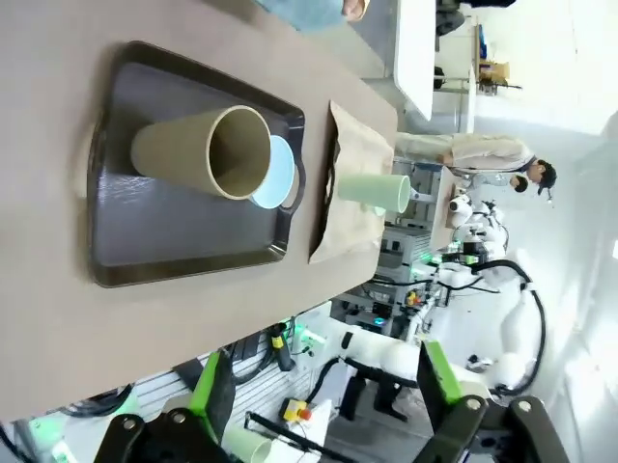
Prompt: Find the distance between the brown tray at (146, 232) and the camera. Use meters. Leave out the unit.
Response: 0.42

Prompt: Depth estimate for the surface at (453, 63), please. Use meters. Leave out the unit.
Response: 3.52

Prompt: Say the depth of the surface at (323, 382). Use meters. Leave out the unit.
Response: 1.28

Prompt: Distance of the brown tray at (146, 232) relative to the surface at (217, 314) in meters? Leave out the unit.
Response: 0.21

Prompt: How far into the scene is the surface at (488, 327), counting from the camera in meters? Leave out the unit.
Response: 3.01

Prompt: The surface at (217, 314) or the surface at (353, 448): which one is nearer the camera?
Response: surface at (217, 314)

Prompt: Which is further into the scene, the surface at (45, 449) or the surface at (580, 167)?
Response: surface at (580, 167)

